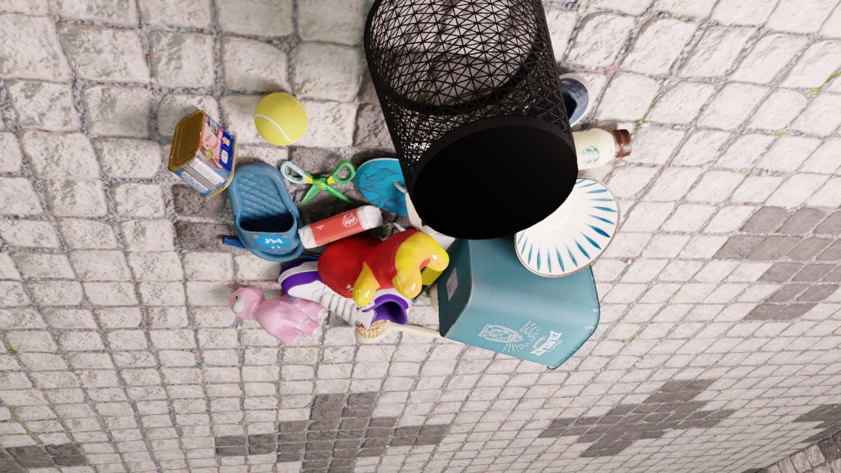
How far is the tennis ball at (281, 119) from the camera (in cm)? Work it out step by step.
Edge pixels: (253, 117), (308, 117)
Physical size parallel to the image plane ≈ 6.7 cm
Apparent size = 308 − 253 = 55 px
Focal length ≈ 600 px
Distance = focal length × physical size ÷ apparent size = 600 × 6.7 ÷ 55 = 73.1 cm
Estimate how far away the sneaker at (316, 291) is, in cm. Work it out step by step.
Edge pixels: (279, 274), (407, 320)
Physical size parallel to the image plane ≈ 23.9 cm
Apparent size = √((407 − 279)² + (320 − 274)²) = 136 px
Distance = focal length × physical size ÷ apparent size = 600 × 23.9 ÷ 136 = 105.4 cm
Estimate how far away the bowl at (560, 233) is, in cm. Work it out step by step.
Edge pixels: (527, 269), (613, 194)
Physical size parallel to the image plane ≈ 18.2 cm
Apparent size = √((613 − 527)² + (269 − 194)²) = 114 px
Distance = focal length × physical size ÷ apparent size = 600 × 18.2 ÷ 114 = 95.8 cm
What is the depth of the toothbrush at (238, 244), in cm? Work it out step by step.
Edge pixels: (221, 238), (318, 258)
Physical size parallel to the image plane ≈ 16.2 cm
Apparent size = √((318 − 221)² + (258 − 238)²) = 99 px
Distance = focal length × physical size ÷ apparent size = 600 × 16.2 ÷ 99 = 98.2 cm
